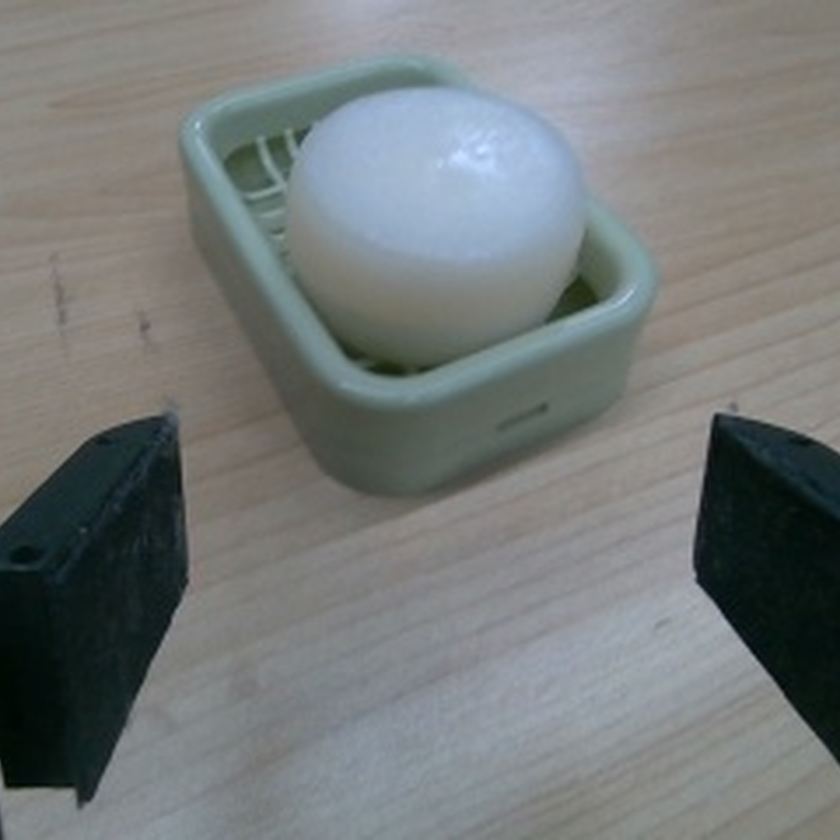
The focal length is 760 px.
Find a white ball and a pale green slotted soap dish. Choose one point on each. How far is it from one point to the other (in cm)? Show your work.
White ball: at (435, 183), depth ~ 15.5 cm
Pale green slotted soap dish: at (404, 428), depth ~ 15.7 cm
Offset across the image ~ 5.0 cm
Depth offset = 15.7 - 15.5 = 0.2 cm
Straight-line distance = sqrt(offset across the image**2 + depth offset**2) = sqrt(5.0**2 + 0.2**2) = 5.0 cm
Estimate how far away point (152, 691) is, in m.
0.148
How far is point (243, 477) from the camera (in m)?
0.177
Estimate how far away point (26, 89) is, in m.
0.273
